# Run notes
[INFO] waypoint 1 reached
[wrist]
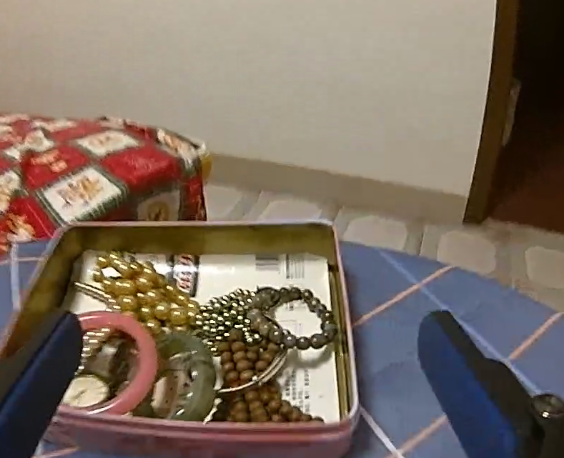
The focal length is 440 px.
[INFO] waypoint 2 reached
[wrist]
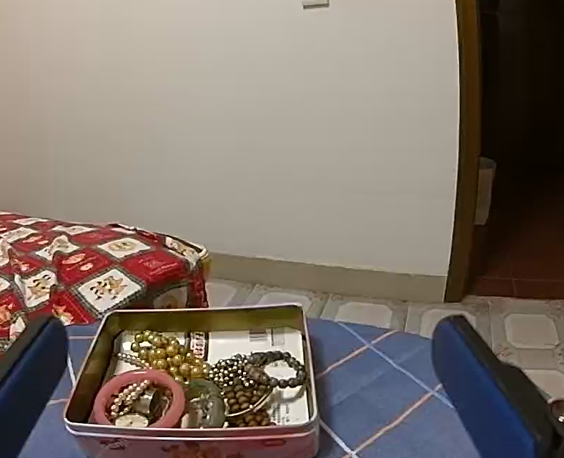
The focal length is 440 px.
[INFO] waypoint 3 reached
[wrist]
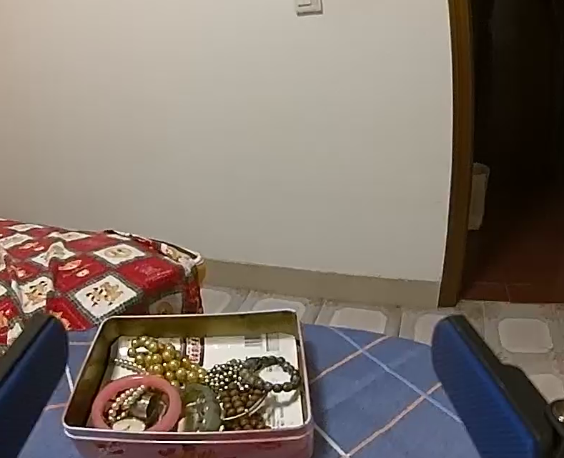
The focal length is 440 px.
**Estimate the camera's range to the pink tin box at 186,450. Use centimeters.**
29.7

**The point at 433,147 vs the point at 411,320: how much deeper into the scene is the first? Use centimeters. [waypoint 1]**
100.9

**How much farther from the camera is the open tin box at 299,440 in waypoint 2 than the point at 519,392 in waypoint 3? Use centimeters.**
21.3

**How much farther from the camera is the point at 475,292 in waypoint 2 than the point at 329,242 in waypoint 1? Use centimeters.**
120.7

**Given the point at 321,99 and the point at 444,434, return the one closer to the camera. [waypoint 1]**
point at 444,434

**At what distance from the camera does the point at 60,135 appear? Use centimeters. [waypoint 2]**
176.2

